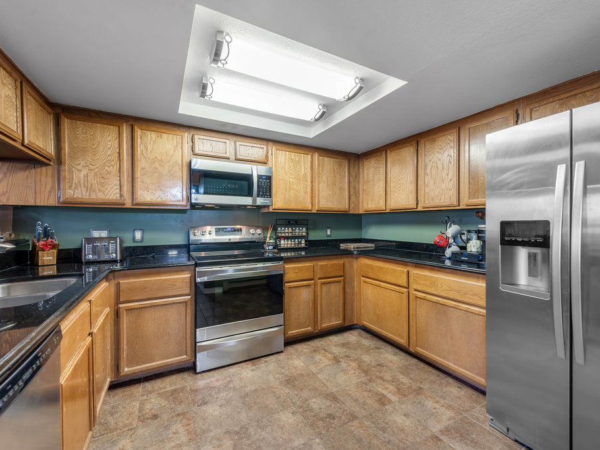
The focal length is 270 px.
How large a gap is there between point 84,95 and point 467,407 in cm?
345

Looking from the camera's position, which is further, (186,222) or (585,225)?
(186,222)

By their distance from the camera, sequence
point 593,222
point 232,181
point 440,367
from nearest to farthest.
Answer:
point 593,222, point 440,367, point 232,181

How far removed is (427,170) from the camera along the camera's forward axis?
8.55 ft

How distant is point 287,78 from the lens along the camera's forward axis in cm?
180

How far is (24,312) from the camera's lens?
108 centimetres

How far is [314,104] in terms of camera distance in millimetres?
2266

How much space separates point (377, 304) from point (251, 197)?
5.58 feet

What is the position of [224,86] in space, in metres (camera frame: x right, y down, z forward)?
(-0.53, -0.99, 1.98)

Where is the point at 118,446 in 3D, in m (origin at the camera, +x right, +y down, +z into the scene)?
(-1.00, 1.22, 1.55)

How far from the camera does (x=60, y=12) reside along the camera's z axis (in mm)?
1249

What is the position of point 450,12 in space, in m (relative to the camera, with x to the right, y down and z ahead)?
(0.66, -0.94, 1.17)

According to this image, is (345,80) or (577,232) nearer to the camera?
(577,232)

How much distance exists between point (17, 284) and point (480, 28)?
2790mm

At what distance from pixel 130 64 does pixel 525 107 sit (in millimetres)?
2627

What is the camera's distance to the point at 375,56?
58.7 inches

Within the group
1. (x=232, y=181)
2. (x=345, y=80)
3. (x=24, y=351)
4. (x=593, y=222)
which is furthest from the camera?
(x=232, y=181)

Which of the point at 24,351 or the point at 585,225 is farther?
the point at 585,225

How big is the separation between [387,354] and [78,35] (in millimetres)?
3075

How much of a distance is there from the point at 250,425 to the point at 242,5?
222 centimetres

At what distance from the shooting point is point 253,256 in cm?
260

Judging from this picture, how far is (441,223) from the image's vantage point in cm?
281

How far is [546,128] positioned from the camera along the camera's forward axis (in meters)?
1.34
